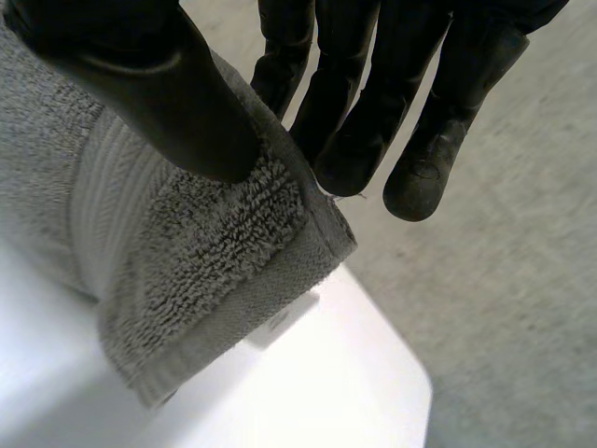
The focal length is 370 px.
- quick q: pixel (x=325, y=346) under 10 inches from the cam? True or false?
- False
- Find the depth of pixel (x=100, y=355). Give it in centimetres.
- 30.8 centimetres
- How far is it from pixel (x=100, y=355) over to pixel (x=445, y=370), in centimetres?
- 63.8 centimetres
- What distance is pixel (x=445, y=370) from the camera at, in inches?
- 28.1 inches
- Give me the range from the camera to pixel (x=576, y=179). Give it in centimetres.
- 57.0 centimetres
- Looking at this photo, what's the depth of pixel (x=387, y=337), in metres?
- 0.707 metres
